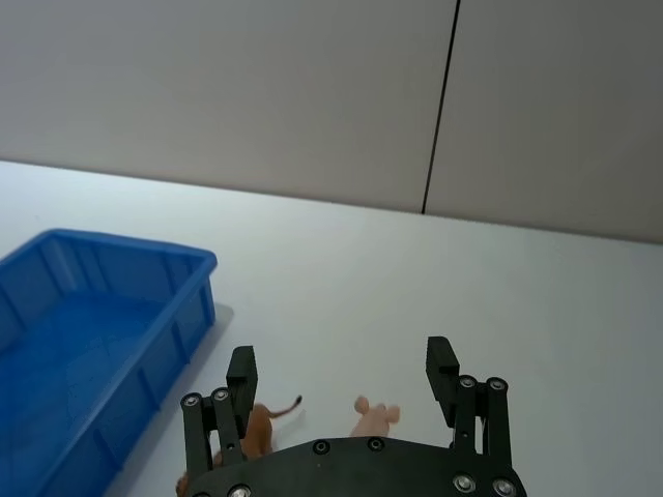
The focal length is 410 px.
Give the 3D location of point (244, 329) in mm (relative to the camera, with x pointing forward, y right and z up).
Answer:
(385, -80, -76)

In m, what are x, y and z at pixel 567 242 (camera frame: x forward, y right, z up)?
(0.525, 0.308, 0.008)

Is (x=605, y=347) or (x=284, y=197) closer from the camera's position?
(x=605, y=347)

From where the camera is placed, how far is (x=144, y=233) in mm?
521

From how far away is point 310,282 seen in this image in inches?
17.60

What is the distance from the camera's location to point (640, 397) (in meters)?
0.34

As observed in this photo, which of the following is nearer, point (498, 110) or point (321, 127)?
point (498, 110)

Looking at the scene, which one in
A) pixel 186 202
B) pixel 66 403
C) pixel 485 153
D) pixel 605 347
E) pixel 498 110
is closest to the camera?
pixel 66 403

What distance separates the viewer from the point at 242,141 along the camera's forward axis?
0.58m

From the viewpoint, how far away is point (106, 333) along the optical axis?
373mm

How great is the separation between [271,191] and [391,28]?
272 mm

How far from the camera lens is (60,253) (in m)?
0.39

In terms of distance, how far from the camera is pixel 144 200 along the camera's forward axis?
585 mm

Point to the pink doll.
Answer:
(373, 417)

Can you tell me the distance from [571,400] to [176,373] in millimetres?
325

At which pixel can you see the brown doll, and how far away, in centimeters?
[264, 425], 26.3 centimeters

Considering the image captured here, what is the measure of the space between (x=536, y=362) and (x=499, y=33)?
34.2 cm

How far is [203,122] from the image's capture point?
0.57 m

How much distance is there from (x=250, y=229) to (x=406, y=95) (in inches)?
10.10
